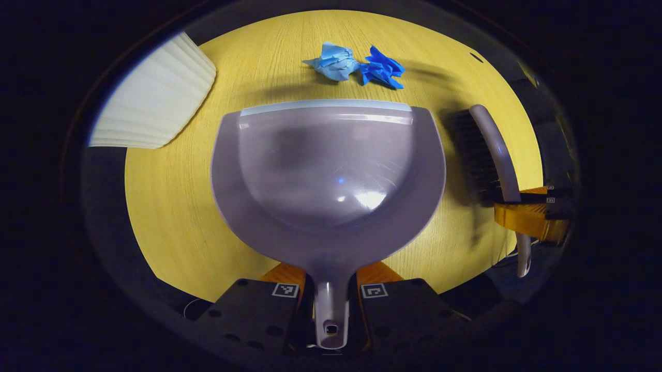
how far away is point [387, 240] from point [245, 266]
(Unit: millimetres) 187
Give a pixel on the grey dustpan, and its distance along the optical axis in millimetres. [331, 165], 155 millimeters
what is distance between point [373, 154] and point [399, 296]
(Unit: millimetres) 136
